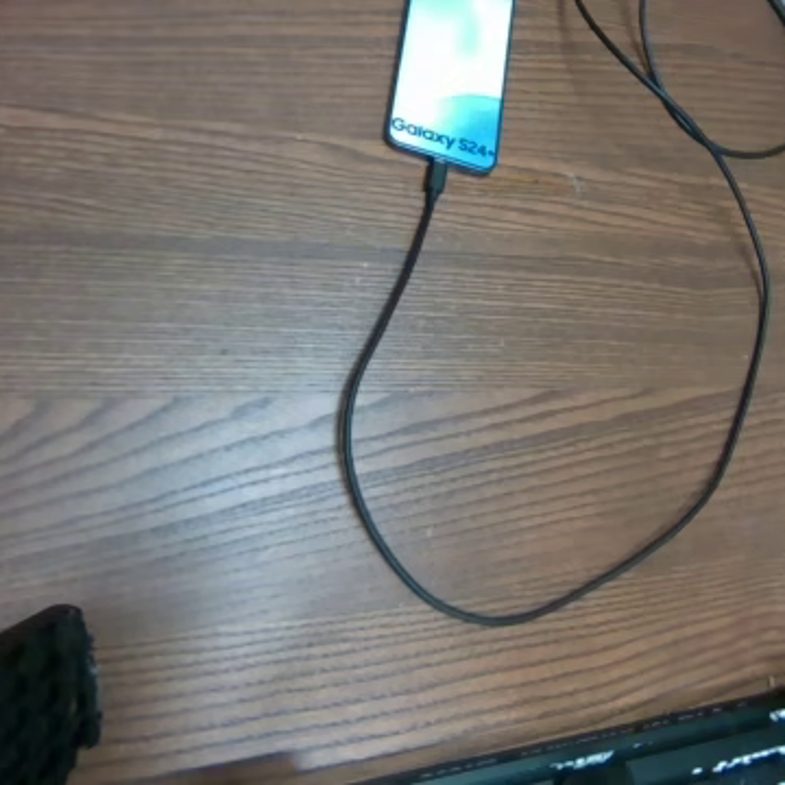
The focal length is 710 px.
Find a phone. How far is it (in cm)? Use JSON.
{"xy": [456, 42], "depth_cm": 47.4}
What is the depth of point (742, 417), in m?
0.499
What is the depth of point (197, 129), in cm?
40.7
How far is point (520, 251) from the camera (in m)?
0.465
